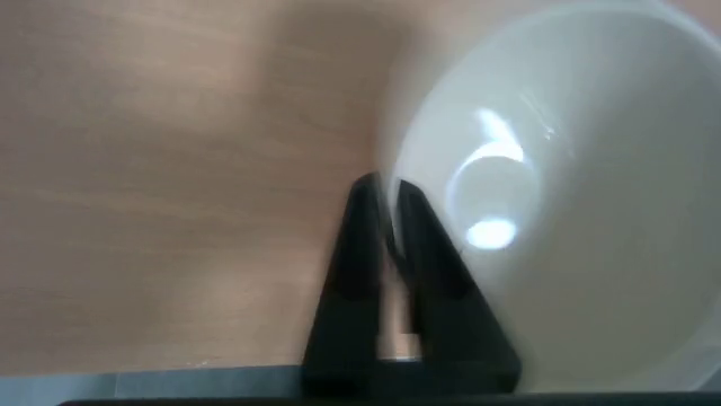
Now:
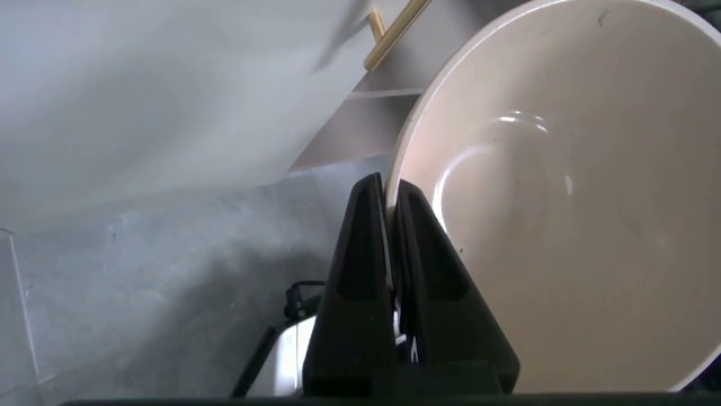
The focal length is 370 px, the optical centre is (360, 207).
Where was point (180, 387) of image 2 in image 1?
out of view
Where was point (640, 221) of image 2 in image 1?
out of view
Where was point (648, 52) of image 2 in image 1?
out of view
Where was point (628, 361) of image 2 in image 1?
out of view
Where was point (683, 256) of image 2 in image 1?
out of view
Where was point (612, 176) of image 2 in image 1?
out of view
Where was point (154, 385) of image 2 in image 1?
out of view
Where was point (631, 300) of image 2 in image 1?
out of view
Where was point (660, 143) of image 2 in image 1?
out of view
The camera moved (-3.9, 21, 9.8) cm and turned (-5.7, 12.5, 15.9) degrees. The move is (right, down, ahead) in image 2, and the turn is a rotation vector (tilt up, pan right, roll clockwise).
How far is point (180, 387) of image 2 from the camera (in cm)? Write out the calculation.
Same point in image 1: out of view, so can't triangulate
Depth by eye ≈ 63.4 cm
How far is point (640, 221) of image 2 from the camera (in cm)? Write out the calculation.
Same point in image 1: out of view, so can't triangulate
Depth by eye ≈ 15.5 cm
